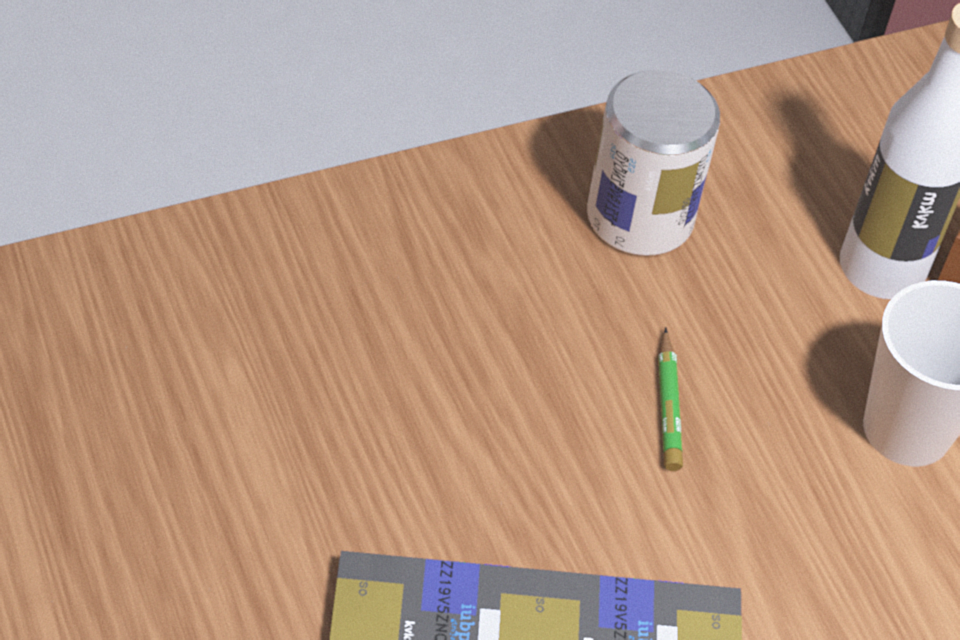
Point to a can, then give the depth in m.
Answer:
(652, 161), 1.239 m

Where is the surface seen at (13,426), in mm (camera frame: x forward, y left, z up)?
(1199, 287, -65)

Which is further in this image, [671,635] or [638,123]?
[638,123]

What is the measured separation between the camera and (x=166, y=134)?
2.537 meters

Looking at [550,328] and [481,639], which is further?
[550,328]

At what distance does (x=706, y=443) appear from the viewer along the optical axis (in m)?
1.230

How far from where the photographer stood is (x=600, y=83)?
2652 mm

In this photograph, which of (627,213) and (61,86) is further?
(61,86)

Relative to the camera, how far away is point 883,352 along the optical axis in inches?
46.06

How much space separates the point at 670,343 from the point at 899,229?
164 millimetres

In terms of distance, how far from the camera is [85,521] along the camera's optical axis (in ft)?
3.813

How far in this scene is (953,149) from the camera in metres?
1.198

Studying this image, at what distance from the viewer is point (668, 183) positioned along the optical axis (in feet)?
4.117

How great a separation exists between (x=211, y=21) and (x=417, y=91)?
305mm

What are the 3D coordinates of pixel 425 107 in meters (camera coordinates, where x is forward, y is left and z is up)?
(2.600, 0.073, 0.283)

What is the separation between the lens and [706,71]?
2681mm

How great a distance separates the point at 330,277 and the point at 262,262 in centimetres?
4.6
